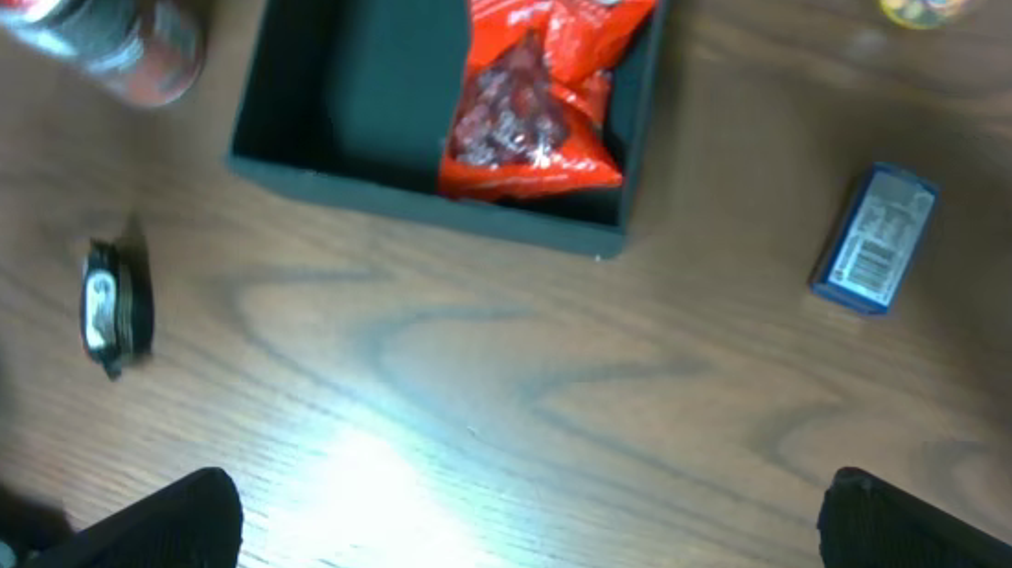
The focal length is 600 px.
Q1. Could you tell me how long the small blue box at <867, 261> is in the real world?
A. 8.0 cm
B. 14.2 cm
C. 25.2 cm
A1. A.

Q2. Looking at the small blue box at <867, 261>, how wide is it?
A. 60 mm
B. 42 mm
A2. B.

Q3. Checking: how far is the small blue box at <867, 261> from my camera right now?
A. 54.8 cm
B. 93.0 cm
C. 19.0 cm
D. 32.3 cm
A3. D.

